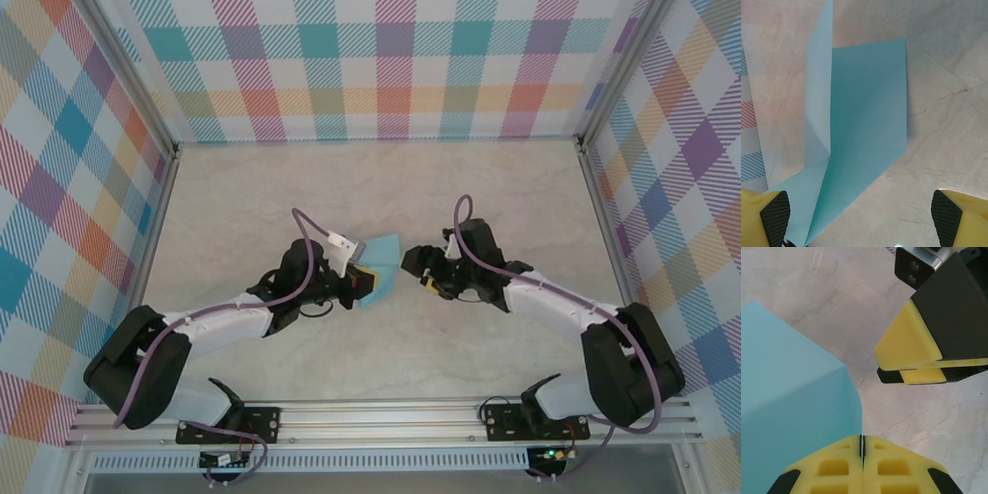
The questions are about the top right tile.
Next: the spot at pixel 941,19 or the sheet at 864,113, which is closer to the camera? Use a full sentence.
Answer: Comparing how far the spot at pixel 941,19 and the sheet at 864,113 are from the camera, the nearer is the spot at pixel 941,19.
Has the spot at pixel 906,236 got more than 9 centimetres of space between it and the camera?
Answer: Yes
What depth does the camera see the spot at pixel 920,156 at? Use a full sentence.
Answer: The spot at pixel 920,156 appears at a camera distance of 18.1 centimetres.
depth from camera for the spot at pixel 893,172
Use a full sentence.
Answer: From where the picture was taken, the spot at pixel 893,172 is about 20.9 centimetres away.
